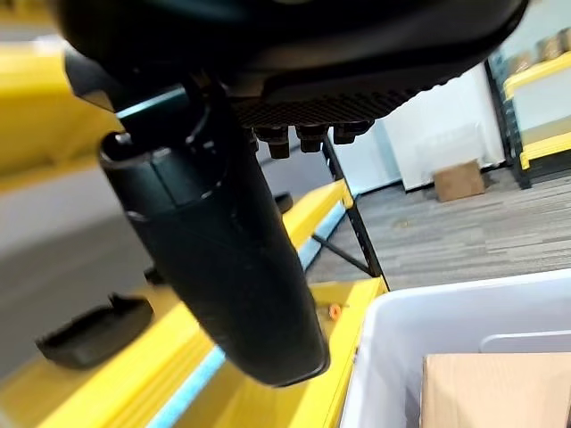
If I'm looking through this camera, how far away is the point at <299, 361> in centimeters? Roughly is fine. 8 cm.
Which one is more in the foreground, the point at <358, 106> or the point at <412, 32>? The point at <412, 32>.
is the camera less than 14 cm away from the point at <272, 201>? Yes.
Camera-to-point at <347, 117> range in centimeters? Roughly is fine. 8 cm.
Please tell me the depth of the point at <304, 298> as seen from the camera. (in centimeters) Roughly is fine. 8 cm.
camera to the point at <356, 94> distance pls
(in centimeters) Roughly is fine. 6 cm.
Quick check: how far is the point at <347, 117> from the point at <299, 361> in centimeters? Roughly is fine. 7 cm.
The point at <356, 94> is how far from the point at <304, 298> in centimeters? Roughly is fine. 5 cm.
